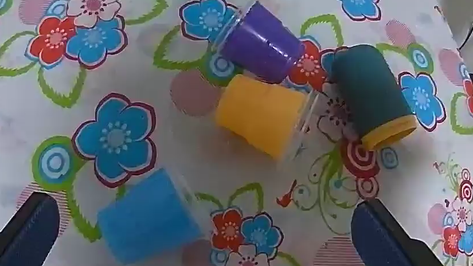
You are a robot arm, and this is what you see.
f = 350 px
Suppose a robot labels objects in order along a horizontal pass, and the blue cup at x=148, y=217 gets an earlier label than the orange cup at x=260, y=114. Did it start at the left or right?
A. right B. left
B
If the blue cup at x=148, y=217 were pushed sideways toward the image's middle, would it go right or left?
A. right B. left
A
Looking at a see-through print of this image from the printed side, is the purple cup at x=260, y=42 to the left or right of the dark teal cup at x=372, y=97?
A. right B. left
B
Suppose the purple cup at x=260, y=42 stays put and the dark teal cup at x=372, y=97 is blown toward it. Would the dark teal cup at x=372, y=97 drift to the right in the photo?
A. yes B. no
B
